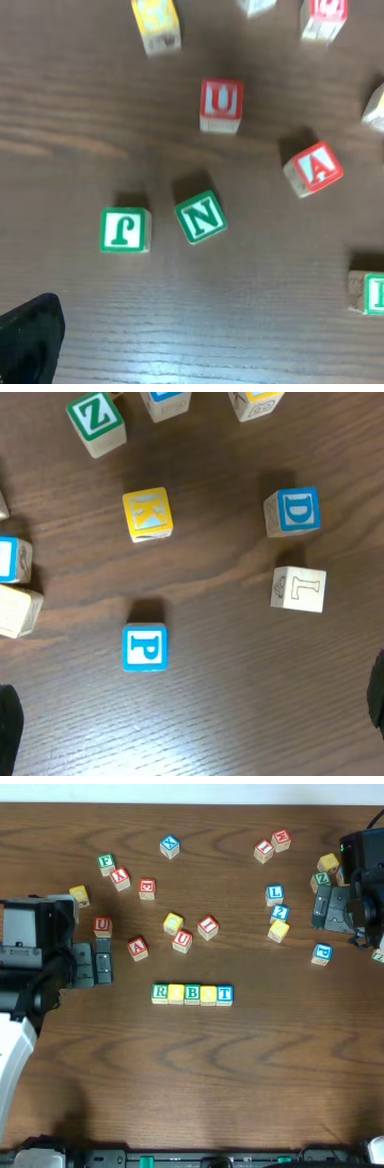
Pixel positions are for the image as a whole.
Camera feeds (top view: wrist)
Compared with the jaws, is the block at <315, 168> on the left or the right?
Right
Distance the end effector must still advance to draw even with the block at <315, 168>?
164 millimeters
